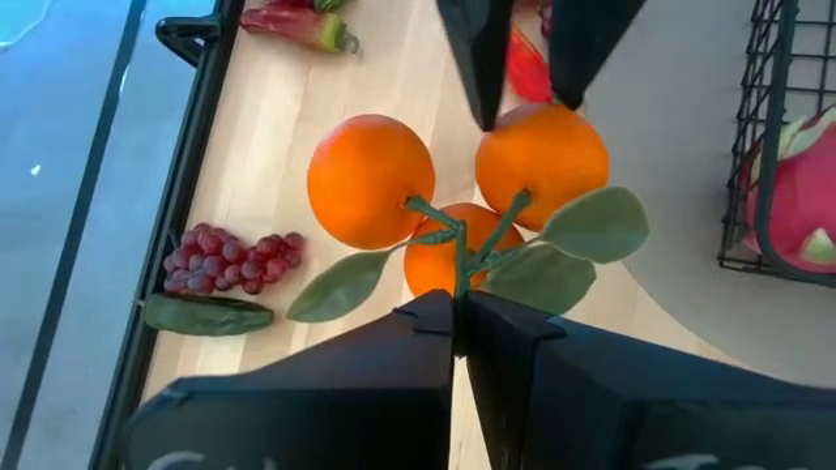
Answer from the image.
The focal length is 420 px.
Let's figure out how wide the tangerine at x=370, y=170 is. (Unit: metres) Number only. 0.046
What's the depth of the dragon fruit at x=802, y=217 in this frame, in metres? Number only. 0.245
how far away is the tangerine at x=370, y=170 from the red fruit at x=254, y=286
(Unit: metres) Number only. 0.284
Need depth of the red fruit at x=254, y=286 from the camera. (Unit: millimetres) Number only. 378
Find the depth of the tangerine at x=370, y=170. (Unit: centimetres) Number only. 13.6
